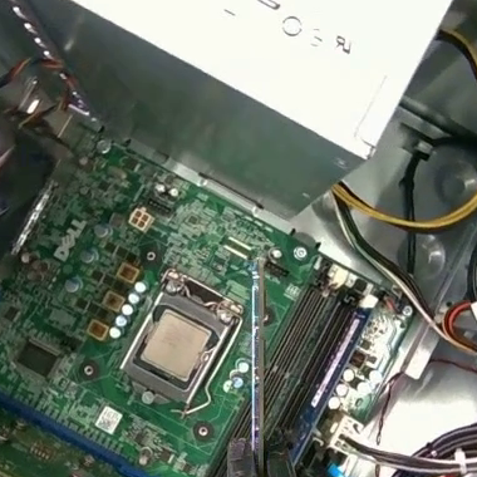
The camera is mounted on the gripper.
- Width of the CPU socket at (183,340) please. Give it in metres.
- Around 0.050 m across.
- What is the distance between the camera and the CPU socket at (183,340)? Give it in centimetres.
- That's 28.5 cm.
